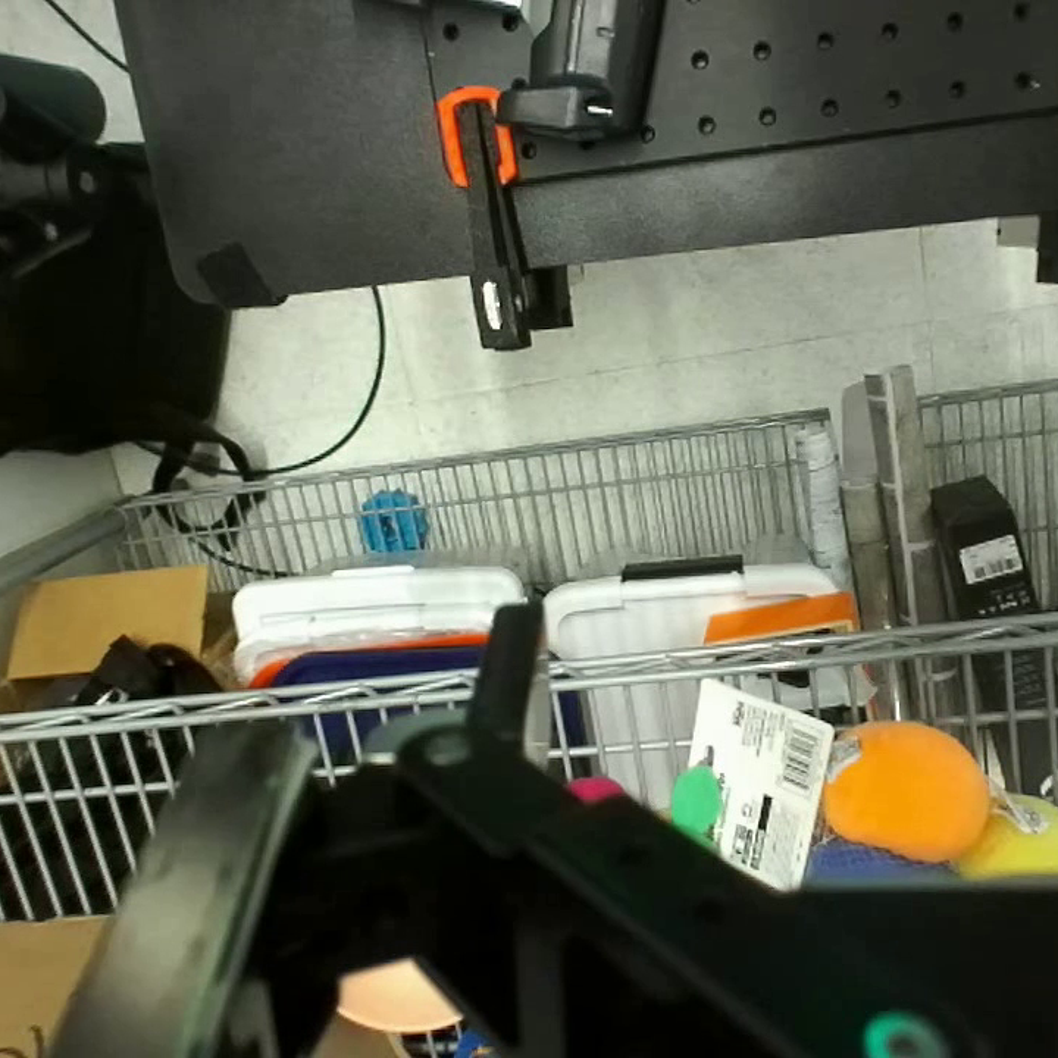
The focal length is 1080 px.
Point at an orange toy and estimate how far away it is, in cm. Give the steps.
Location: (905, 795)
Edges: (833, 771), (988, 810)
Apparent span = sqrt((988 - 833)^2 + (810 - 771)^2) = 160 px
Physical span: about 7.7 cm
Distance = focal length * physical span / apparent span = 1080 * 7.7 / 160 = 52.0 cm
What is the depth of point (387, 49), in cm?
45.7
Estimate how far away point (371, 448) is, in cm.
132.2
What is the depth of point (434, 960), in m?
0.114
